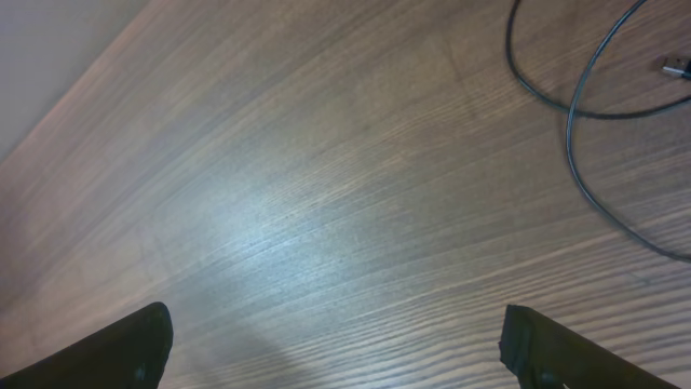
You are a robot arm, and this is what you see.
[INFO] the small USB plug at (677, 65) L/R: Right
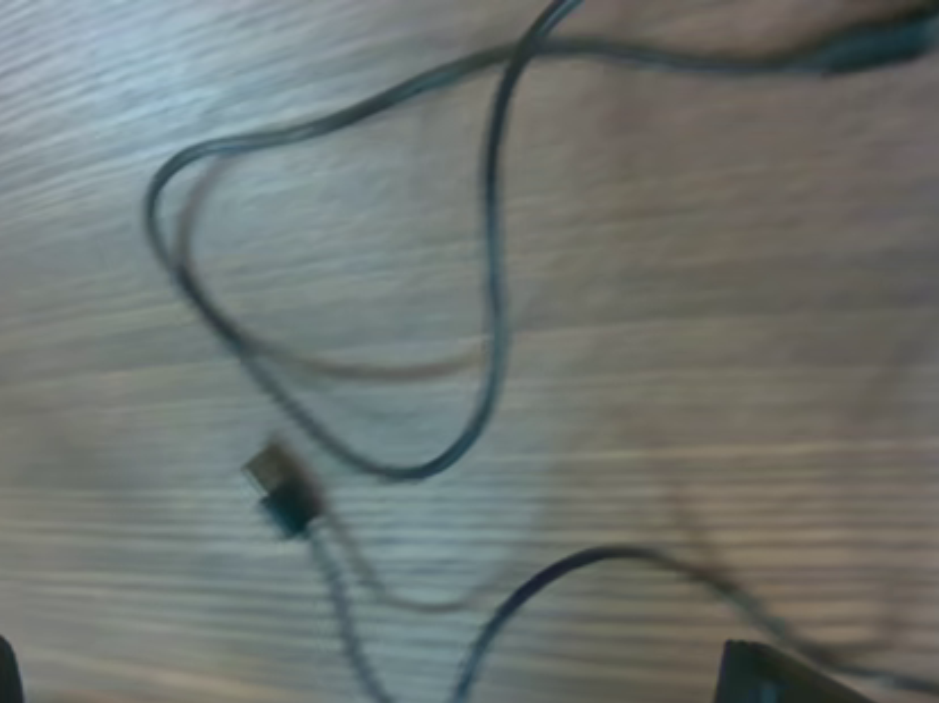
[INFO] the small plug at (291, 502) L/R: Left
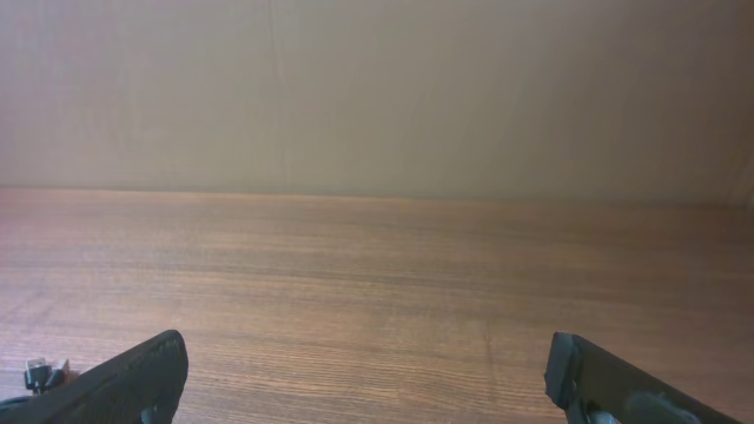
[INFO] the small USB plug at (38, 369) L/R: Left
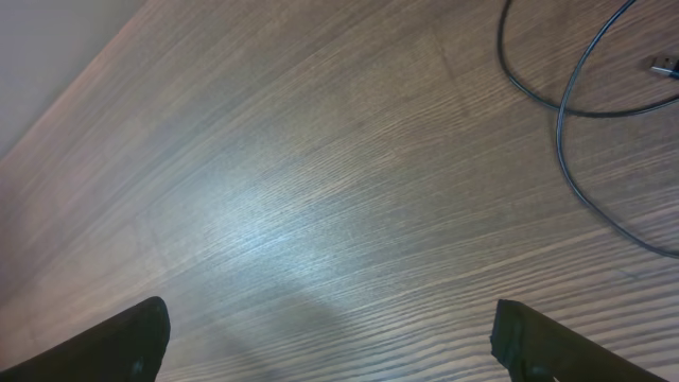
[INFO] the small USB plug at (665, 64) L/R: Right
